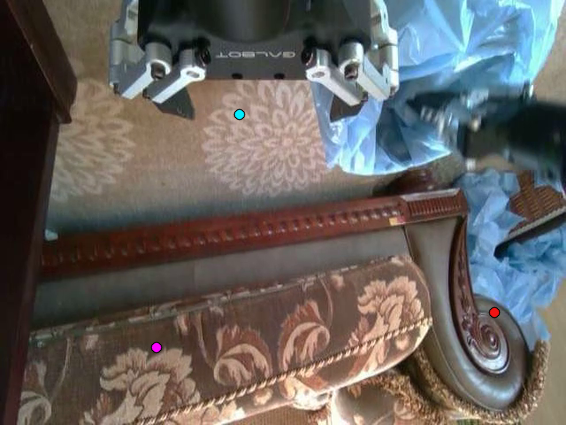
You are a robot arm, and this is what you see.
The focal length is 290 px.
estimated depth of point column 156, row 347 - 62.9 cm.
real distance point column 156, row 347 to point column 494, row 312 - 97.0 cm.
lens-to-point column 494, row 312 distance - 88.4 cm.
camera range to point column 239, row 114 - 67.8 cm.
